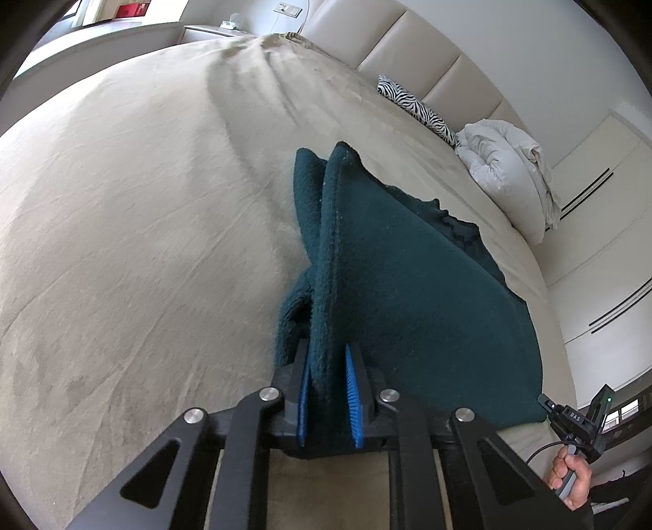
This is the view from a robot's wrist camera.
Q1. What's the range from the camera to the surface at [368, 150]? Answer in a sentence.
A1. Along the camera's viewing axis, the surface at [368, 150] is 341 millimeters out.

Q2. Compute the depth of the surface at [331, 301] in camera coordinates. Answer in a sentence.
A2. Along the camera's viewing axis, the surface at [331, 301] is 122 millimeters out.

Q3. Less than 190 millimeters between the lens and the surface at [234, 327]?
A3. yep

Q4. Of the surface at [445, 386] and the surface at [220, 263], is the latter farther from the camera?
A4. nope

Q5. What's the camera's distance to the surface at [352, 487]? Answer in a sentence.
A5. The camera sees the surface at [352, 487] at a depth of 101 millimeters.

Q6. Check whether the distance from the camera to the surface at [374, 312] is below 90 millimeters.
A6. nope

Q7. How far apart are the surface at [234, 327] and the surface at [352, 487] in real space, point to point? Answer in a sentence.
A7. The distance separating the surface at [234, 327] and the surface at [352, 487] is roughly 108 millimeters.

